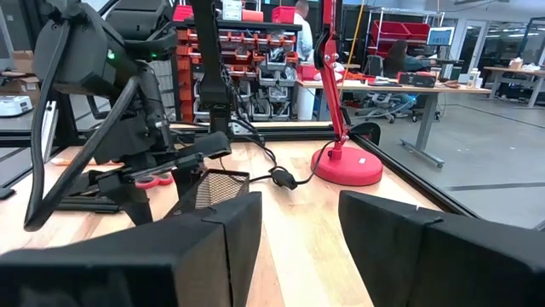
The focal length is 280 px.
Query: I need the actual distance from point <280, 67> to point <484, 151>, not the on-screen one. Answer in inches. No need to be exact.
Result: Roughly 104 inches.
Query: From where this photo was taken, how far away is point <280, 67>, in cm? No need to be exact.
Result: Roughly 218 centimeters.
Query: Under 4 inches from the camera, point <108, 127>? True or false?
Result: False.
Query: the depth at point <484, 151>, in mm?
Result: Roughly 3125 millimeters.
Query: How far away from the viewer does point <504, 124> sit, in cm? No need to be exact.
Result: Roughly 416 centimeters.
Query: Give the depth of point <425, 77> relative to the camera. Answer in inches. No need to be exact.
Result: Roughly 99 inches.
